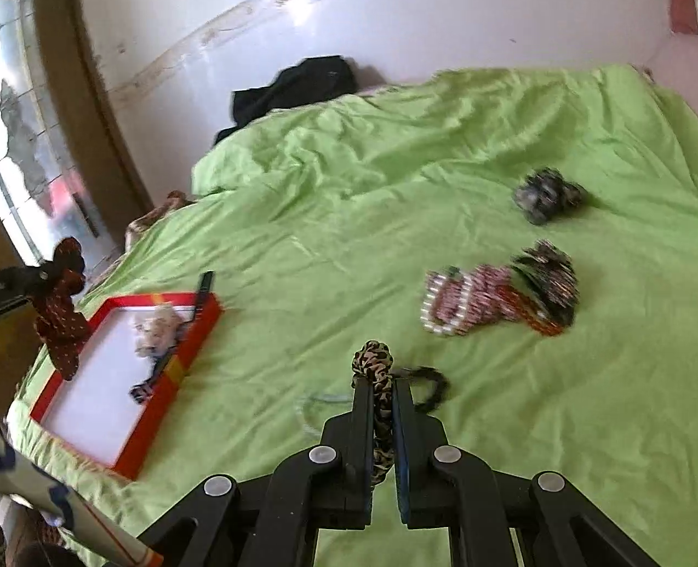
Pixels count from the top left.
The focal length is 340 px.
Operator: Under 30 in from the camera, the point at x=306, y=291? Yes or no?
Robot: yes
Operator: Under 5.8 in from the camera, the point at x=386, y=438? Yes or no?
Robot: yes
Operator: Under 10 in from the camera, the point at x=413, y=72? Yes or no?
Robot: no
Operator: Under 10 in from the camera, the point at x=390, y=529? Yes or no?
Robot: yes
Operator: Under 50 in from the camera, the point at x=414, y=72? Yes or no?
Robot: yes
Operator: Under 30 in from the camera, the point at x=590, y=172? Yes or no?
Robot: yes
